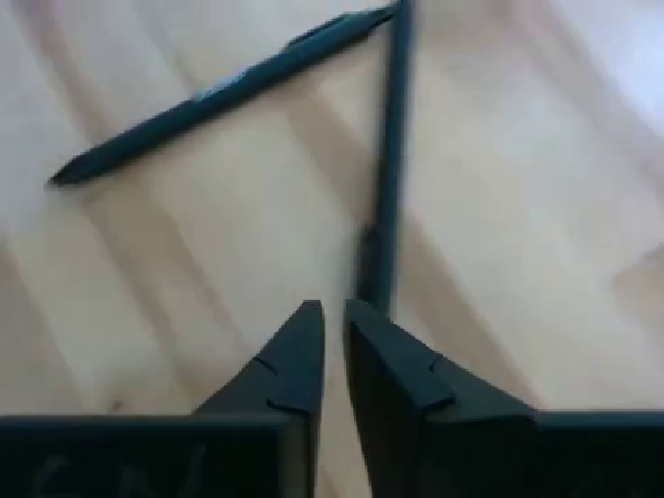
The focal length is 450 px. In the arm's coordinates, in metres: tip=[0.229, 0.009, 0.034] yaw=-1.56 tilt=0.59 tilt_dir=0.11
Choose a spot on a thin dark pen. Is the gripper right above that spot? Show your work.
Thin dark pen: at (376, 269)
Where the gripper would land: (337, 333)
Gap right in the image ≈ 0.014 m
Gap up in the image ≈ 0.021 m
Image right, in the arm's axes = (cos(yaw), sin(yaw)) = (cos(-1.56), sin(-1.56)) = (0.011, -1.000)
Image up, in the arm's axes = (-sin(yaw), cos(yaw)) = (1.000, 0.011)
Move = gap right × image right + gap up × image up = 0.014 × (0.011, -1.000) + 0.021 × (1.000, 0.011) = (0.021, -0.014) m
New position = tip + move = (0.229, 0.009) + (0.021, -0.014) = (0.250, -0.005) m
Distance to move = √(0.021² + (-0.014)²) = 0.025 m
Lined up (within 0.02 m)? 0.025 ≥ 0.02, so no
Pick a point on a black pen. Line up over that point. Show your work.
Black pen: at (349, 28)
Where the gripper would land: (337, 333)
Gap right in the image ≈ 0.006 m
Gap up in the image ≈ 0.118 m
Image right, in the arm's axes = (cos(yaw), sin(yaw)) = (cos(-1.56), sin(-1.56)) = (0.011, -1.000)
Image up, in the arm's axes = (-sin(yaw), cos(yaw)) = (1.000, 0.011)
Move = gap right × image right + gap up × image up = 0.006 × (0.011, -1.000) + 0.118 × (1.000, 0.011) = (0.118, -0.005) m
New position = tip + move = (0.229, 0.009) + (0.118, -0.005) = (0.347, 0.004) m
Distance to move = √(0.118² + (-0.005)²) = 0.118 m
Already lined up (within 0.02 m)? 0.118 ≥ 0.02, so no
